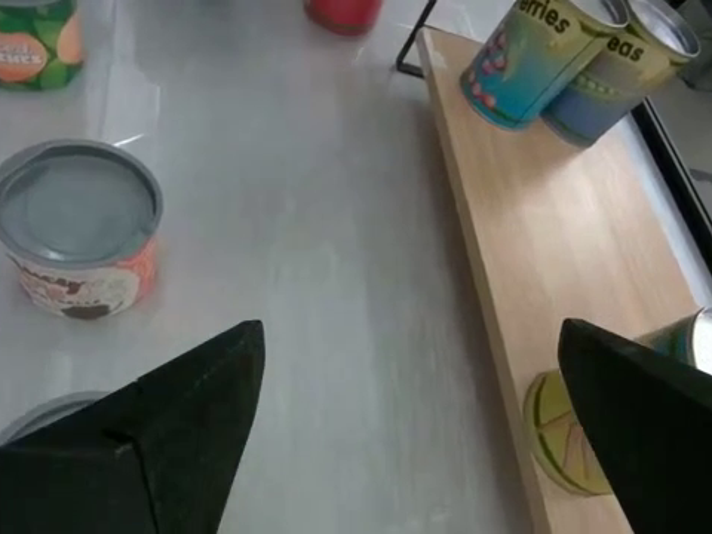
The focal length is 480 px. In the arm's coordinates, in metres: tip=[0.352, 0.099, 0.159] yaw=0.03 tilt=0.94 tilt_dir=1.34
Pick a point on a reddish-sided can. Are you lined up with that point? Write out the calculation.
Reddish-sided can: pixel (71, 223)
Where the gripper would land if lowered straight down: (289, 461)
Offset right in the picture: about -0.111 m
Offset up in the picture: about 0.077 m
Picture right, in the arm's axes = (cos(yaw), sin(yaw)) = (cos(0.03), sin(0.03)) = (1.000, 0.030)
Picture up, in the arm's axes = (-sin(yaw), cos(yaw)) = (-0.030, 1.000)
Move = offset right * picture right + offset up * picture up = -0.111 * (1.000, 0.030) + 0.077 * (-0.030, 1.000) = (-0.113, 0.074) m
Goal = tip + move = (0.352, 0.099) + (-0.113, 0.074) = (0.239, 0.173) m
Length of the move = sqrt((-0.113)^2 + 0.074^2) = 0.135 m
Lined up (within 0.02 m)? 0.135 >= 0.02, so no
